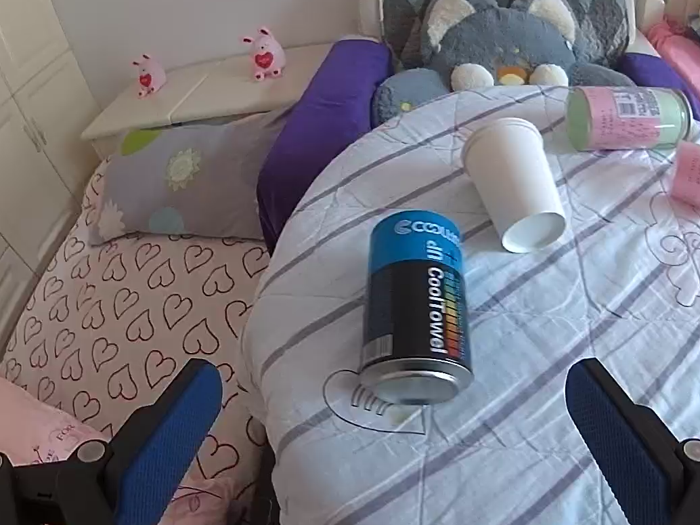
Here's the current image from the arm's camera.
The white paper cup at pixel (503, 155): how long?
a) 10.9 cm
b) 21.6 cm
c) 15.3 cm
a
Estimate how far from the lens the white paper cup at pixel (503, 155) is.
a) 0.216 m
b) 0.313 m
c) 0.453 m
b
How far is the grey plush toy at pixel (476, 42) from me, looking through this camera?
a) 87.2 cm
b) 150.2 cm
a
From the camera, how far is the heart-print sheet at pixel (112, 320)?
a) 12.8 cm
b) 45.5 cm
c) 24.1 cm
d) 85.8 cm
d
